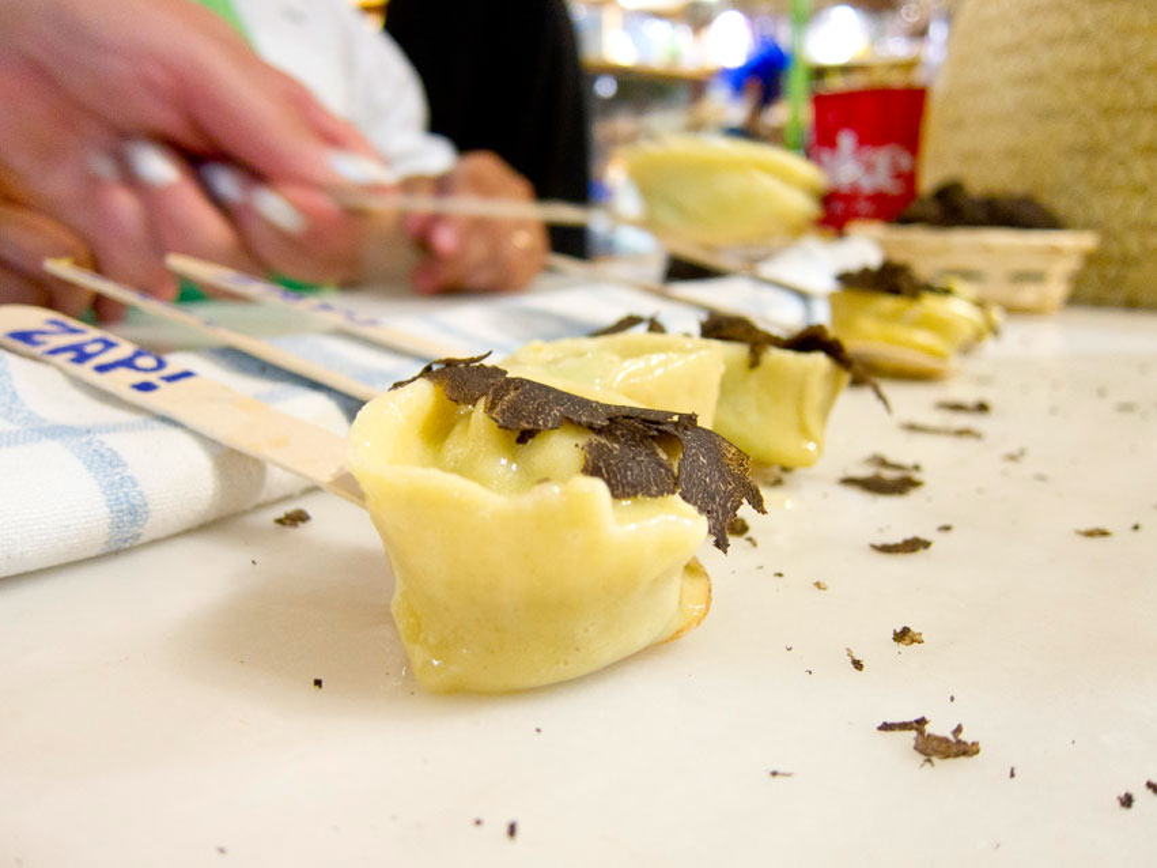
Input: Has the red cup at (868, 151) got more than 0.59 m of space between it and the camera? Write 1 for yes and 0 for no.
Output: 1
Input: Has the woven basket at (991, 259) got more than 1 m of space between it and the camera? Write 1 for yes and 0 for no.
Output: 0
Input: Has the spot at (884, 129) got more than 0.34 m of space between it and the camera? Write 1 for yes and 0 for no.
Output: 1
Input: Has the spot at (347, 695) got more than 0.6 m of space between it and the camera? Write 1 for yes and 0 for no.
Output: 0
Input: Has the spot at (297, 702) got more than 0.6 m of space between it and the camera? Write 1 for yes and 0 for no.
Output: 0
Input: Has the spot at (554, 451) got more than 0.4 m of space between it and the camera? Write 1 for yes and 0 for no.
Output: 0
